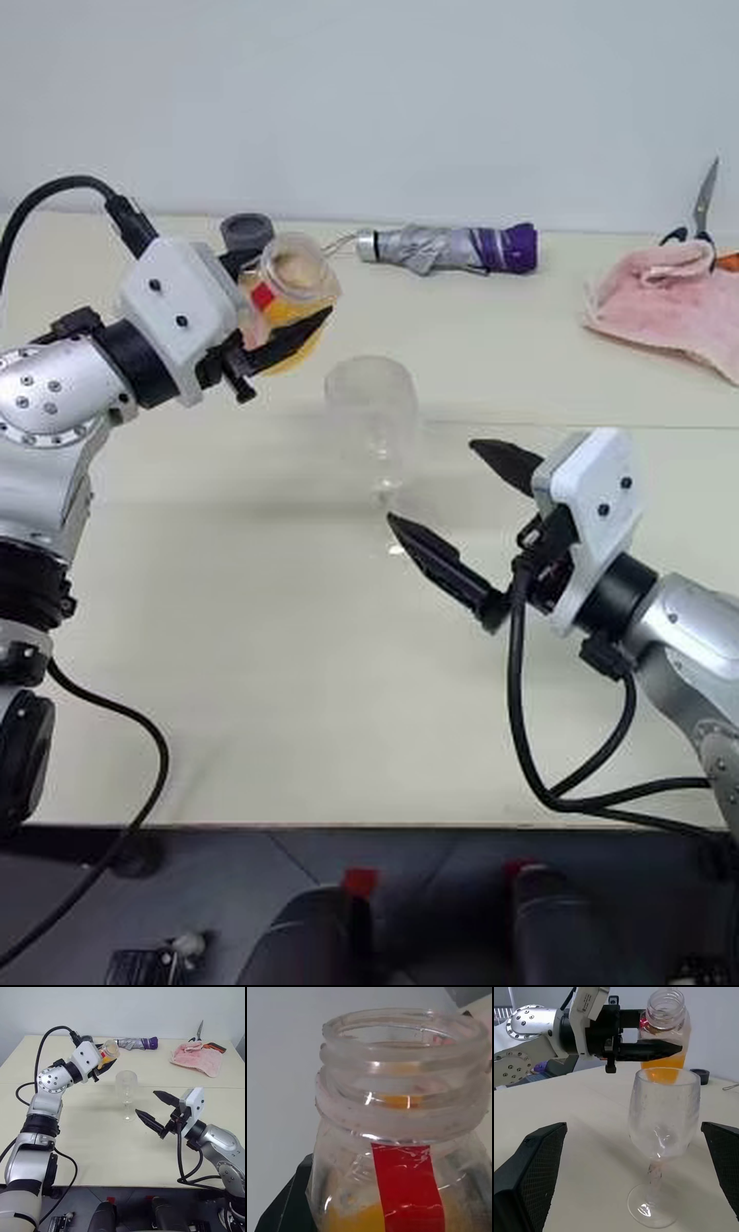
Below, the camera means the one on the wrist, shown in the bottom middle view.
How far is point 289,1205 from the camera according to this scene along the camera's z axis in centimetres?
6.3

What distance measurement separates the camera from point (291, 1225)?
58 millimetres

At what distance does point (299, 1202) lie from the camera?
6.4 cm

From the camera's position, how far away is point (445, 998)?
2.810ft

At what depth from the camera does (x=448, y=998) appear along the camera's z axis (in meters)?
0.862
